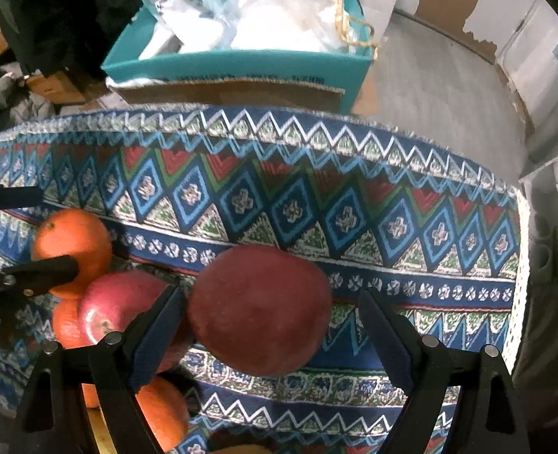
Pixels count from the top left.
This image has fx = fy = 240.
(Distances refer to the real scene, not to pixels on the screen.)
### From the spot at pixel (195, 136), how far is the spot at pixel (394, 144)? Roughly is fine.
0.14 meters

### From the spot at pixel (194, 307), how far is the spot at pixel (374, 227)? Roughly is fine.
0.12 meters

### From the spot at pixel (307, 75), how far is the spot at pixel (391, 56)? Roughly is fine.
0.77 meters

